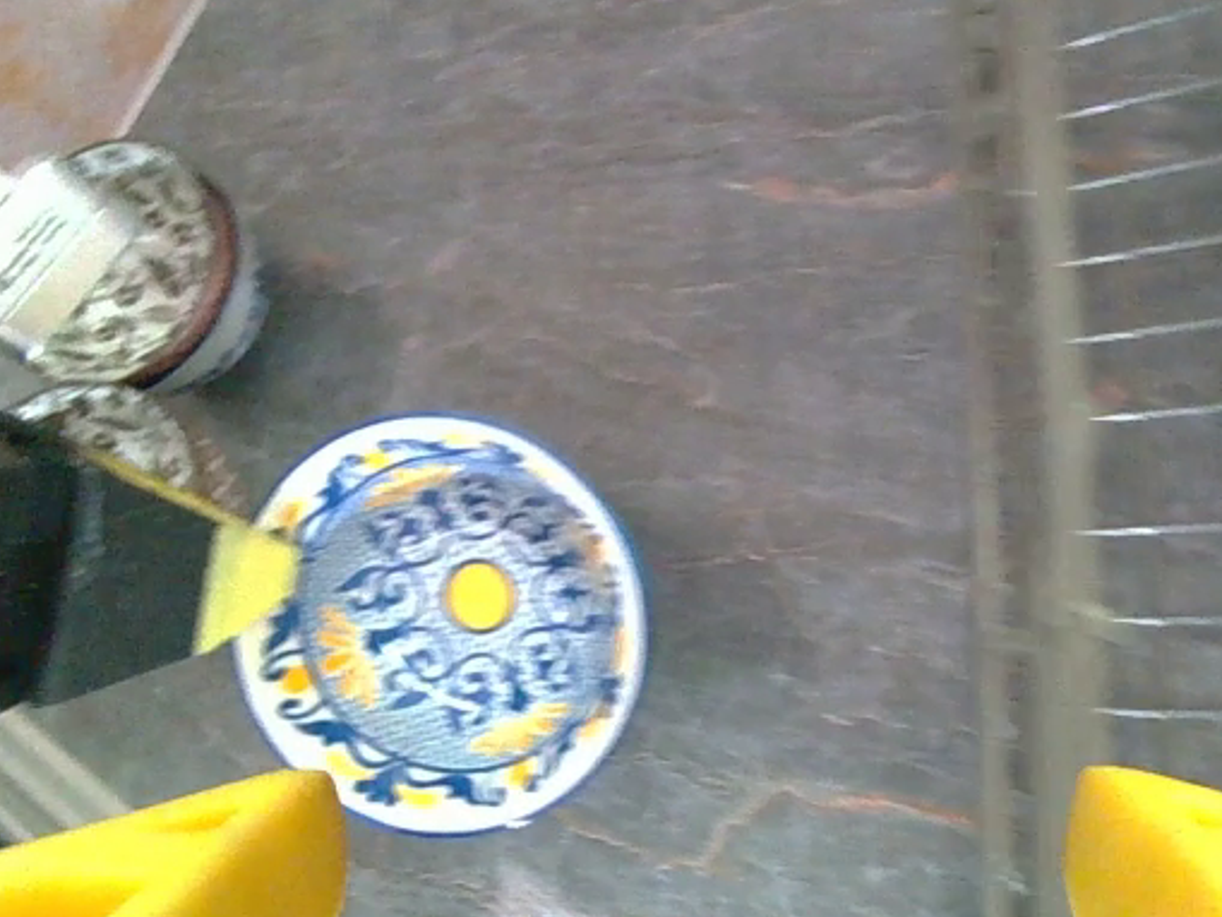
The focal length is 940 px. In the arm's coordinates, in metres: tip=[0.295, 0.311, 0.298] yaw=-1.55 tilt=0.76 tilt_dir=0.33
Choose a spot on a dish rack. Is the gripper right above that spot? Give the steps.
Dish rack: at (1211, 82)
Going straight down, the gripper lands at: (913, 741)
Offset right in the picture ≈ 0.134 m
Offset up in the picture ≈ 0.254 m
Picture right, in the arm's axes = (cos(yaw), sin(yaw)) = (cos(-1.55), sin(-1.55)) = (0.021, -1.000)
Picture up, in the arm's axes = (-sin(yaw), cos(yaw)) = (1.000, 0.021)
Move = offset right * picture right + offset up * picture up = 0.134 * (0.021, -1.000) + 0.254 * (1.000, 0.021) = (0.257, -0.129) m
Goal = tip + move = (0.295, 0.311) + (0.257, -0.129) = (0.552, 0.182) m
Length of the move = sqrt(0.257^2 + (-0.129)^2) = 0.288 m
Lined up (within 0.02 m)? 0.288 >= 0.02, so no
